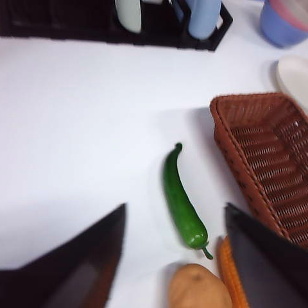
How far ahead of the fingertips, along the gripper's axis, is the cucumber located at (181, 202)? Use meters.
~0.211 m.
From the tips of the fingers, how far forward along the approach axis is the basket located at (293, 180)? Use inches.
~12.5 in.
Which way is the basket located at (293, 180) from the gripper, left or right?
Right.
